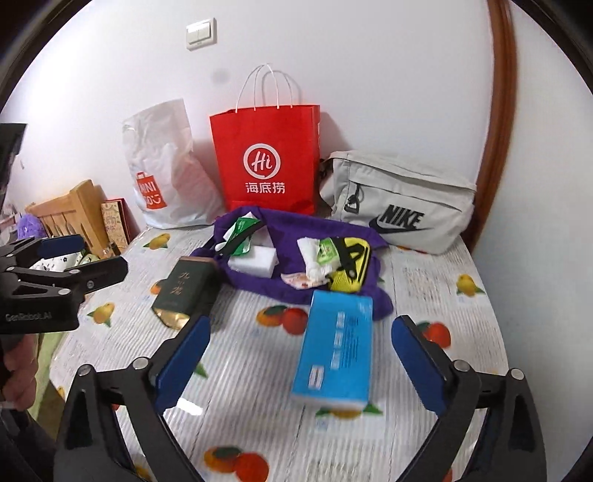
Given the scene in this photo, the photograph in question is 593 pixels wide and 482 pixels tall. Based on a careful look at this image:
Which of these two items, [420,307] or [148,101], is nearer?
[420,307]

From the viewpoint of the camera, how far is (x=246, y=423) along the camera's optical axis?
22.7 centimetres

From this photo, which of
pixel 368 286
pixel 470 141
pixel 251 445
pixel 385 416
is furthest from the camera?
pixel 470 141

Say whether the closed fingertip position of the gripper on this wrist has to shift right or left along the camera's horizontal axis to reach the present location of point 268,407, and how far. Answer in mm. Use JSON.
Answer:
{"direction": "left", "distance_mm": 45}

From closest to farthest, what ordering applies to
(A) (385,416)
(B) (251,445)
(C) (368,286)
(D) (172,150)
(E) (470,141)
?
(B) (251,445) < (A) (385,416) < (C) (368,286) < (D) (172,150) < (E) (470,141)

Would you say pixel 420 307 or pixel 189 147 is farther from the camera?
pixel 189 147

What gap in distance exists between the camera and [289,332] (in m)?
0.34

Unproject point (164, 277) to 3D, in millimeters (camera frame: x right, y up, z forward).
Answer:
(-293, -54, 424)

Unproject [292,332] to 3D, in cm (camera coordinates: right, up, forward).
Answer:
(-1.4, -12.5, 34.0)

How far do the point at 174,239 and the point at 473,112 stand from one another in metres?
0.88

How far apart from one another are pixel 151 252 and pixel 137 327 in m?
0.22

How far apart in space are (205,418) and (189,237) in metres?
0.42

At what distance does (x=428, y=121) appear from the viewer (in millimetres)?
453

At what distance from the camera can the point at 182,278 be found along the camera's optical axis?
0.34 metres

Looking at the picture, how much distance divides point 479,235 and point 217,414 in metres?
0.80

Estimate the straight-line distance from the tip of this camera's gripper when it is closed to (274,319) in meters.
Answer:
0.24

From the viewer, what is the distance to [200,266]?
36.0cm

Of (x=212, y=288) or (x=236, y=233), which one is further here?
(x=236, y=233)

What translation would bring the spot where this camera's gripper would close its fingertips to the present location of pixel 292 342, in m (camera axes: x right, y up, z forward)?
(-0.014, -0.100, 0.198)

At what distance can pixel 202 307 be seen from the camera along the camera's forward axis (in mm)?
334

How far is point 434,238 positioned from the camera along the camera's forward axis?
0.45 m

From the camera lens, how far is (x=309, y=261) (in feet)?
1.25

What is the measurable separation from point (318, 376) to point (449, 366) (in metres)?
0.20

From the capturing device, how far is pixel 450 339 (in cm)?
30.6

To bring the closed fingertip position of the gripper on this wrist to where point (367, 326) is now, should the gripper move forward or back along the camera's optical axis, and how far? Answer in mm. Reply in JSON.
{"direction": "forward", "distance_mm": 150}

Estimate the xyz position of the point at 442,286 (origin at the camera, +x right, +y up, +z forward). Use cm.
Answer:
(28.6, -6.9, 39.7)

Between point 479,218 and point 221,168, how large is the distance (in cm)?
75.3
